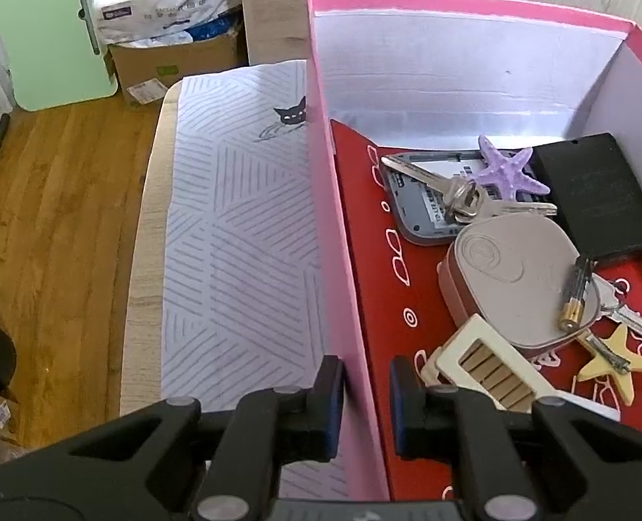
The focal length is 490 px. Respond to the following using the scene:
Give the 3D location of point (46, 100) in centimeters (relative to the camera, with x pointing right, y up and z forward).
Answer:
(-93.5, 52.9, 140.8)

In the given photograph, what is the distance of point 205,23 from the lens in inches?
46.00

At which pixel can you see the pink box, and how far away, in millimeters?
(472, 4), 240 millimeters

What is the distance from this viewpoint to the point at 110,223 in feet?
3.890

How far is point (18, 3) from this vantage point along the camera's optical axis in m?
1.117

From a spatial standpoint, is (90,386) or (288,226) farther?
(90,386)

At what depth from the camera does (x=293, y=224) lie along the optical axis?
0.957ft

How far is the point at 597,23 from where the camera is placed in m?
0.245

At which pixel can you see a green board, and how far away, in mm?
[45,11], 1154 mm

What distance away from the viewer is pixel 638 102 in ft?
0.845

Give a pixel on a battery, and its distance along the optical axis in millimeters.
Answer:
(577, 294), 215 millimeters

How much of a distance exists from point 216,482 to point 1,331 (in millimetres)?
1188

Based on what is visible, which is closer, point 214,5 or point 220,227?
point 220,227

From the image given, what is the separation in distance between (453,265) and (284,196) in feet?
0.396

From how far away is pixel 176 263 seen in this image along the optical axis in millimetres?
280

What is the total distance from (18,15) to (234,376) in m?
1.499

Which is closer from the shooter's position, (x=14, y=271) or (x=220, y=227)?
(x=220, y=227)

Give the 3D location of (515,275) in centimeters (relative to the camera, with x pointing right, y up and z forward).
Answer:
(9.4, -0.8, 22.5)

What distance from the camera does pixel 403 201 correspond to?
0.263m

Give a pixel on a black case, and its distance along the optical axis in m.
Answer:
[600, 194], 0.267 m

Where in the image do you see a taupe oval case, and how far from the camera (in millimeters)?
(511, 274), 225 millimeters

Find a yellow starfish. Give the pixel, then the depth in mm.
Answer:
[635,363], 220 mm

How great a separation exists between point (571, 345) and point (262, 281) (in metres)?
0.174
